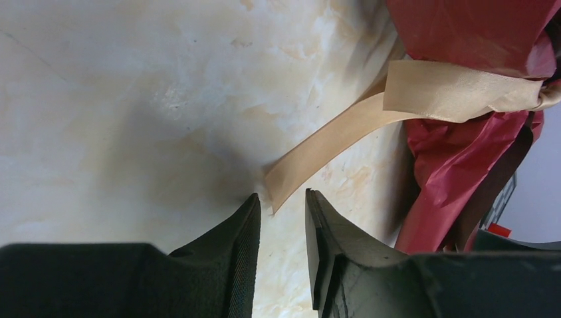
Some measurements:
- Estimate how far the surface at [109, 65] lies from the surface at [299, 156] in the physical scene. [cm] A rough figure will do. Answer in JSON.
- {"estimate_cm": 10}
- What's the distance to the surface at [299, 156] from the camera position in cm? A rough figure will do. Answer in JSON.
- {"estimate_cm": 16}
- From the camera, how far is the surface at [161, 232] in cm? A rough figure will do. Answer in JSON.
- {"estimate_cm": 12}
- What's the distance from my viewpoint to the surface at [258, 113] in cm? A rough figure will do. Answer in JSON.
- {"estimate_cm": 13}
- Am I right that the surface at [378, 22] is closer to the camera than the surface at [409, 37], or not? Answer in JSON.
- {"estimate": false}
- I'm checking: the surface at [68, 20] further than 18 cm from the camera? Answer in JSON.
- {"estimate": false}
